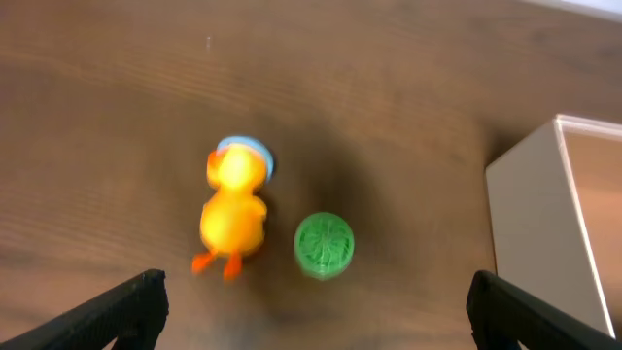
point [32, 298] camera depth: 9.8 inches
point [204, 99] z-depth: 13.8 inches
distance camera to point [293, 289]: 10.8 inches
